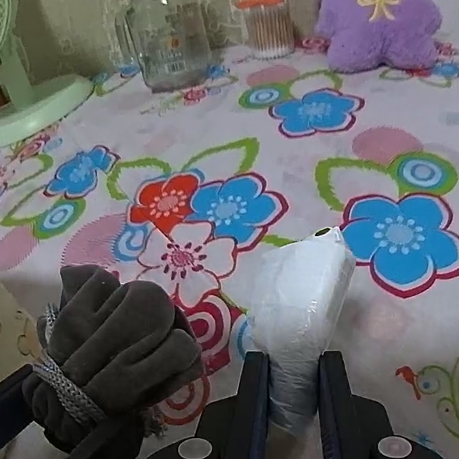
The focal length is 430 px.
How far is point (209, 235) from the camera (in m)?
0.27
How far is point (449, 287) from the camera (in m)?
0.21
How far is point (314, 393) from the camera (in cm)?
12.1
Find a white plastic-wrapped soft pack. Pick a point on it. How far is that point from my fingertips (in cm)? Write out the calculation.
Where the fingertips would meet: pixel (294, 376), depth ≈ 12.9 cm
White plastic-wrapped soft pack: pixel (306, 297), depth ≈ 12.3 cm
Ahead = object depth − fingertip depth = 12.3 − 12.9 = -0.6 cm
Right of the fingertips ≈ 0.3 cm
Down from the fingertips ≈ -2.5 cm
Distance = √(ahead² + right² + down²) = √((-0.6)² + 0.3² + (-2.5)²) = 2.6 cm
